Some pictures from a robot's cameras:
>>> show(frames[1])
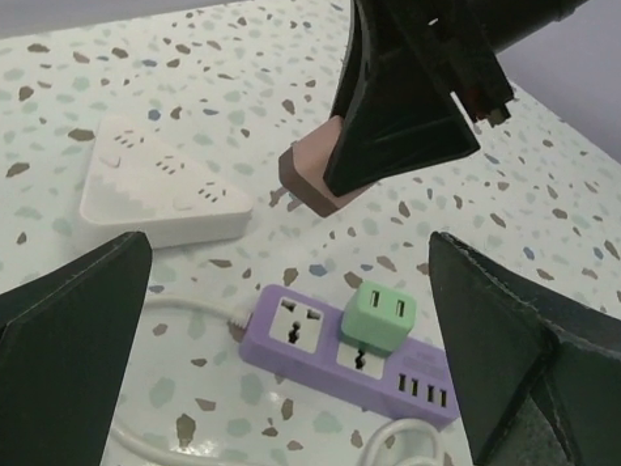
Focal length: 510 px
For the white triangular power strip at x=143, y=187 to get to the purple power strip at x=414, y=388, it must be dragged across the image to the right.
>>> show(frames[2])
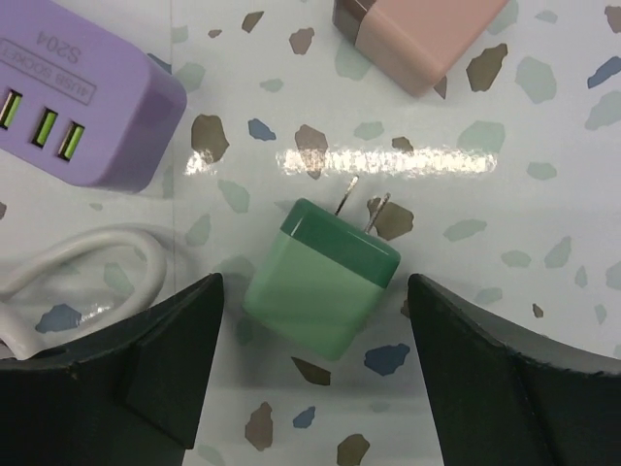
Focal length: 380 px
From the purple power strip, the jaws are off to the right as seen in the photo.
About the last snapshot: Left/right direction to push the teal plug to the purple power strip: left.
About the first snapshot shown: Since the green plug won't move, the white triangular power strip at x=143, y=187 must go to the right in the image to meet it.
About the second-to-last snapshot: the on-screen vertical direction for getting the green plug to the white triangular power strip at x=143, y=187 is up
